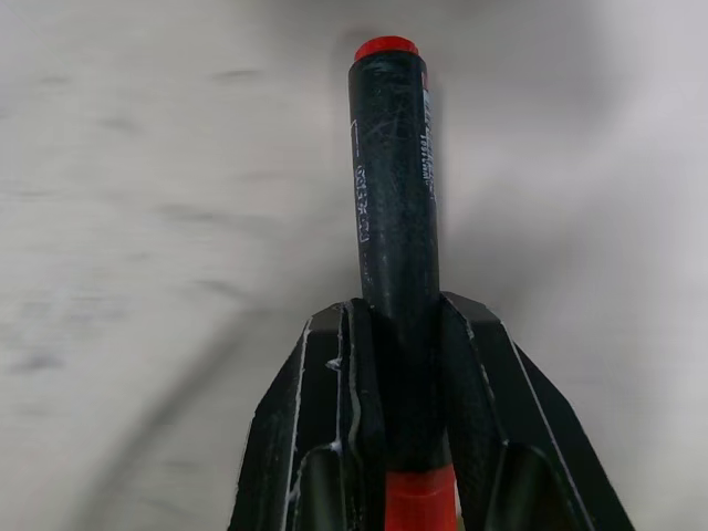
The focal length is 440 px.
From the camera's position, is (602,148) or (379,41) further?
(602,148)

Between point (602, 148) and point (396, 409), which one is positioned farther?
point (602, 148)

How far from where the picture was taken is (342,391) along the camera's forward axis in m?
0.064

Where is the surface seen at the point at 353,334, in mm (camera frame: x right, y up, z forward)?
(1, -12, 79)

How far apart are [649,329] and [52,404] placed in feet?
0.470

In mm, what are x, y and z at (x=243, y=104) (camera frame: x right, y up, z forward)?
(-26, 40, 108)

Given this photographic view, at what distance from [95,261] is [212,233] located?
29 millimetres

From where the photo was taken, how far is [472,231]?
107 millimetres

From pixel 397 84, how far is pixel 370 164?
0.66 inches

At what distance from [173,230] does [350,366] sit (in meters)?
0.061

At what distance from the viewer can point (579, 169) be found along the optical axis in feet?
0.358

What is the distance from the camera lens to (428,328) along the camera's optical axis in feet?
0.290

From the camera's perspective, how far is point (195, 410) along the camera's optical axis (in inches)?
3.92

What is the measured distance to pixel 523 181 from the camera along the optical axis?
108 mm

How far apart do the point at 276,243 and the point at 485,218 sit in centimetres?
5.1

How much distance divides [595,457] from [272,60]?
0.107 metres

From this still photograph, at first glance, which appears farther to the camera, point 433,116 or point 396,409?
point 433,116

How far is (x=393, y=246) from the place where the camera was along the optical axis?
89mm

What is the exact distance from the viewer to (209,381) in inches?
3.97

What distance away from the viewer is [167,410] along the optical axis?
0.100 metres

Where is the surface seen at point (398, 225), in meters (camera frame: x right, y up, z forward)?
(0.010, 0.008, 0.088)
